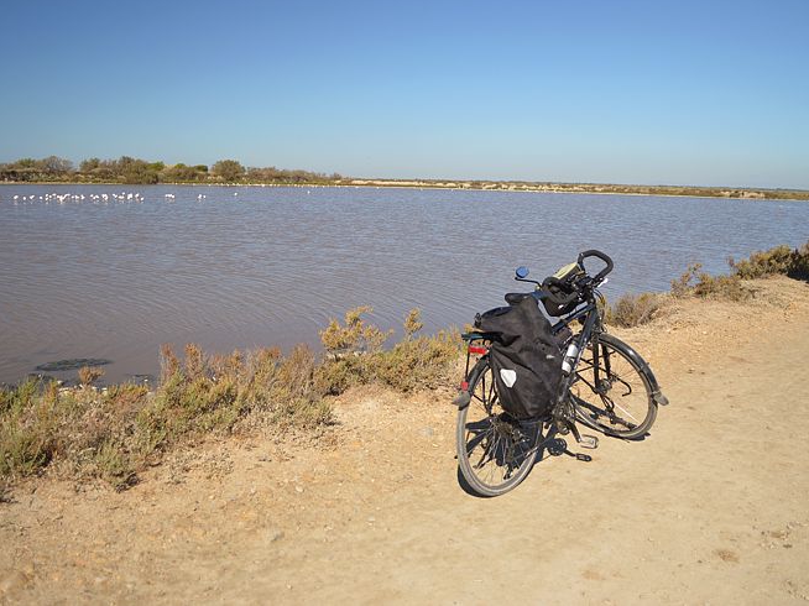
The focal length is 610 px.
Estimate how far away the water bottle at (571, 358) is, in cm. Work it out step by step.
Opposite edges: (576, 342), (565, 373)
Actual size ≈ 24.5 cm
Apparent size = √((576 - 565)² + (373 - 342)²) = 33 px
Distance from the camera = focal length × actual size / apparent size = 610 × 24.5 / 33 = 452.9 cm
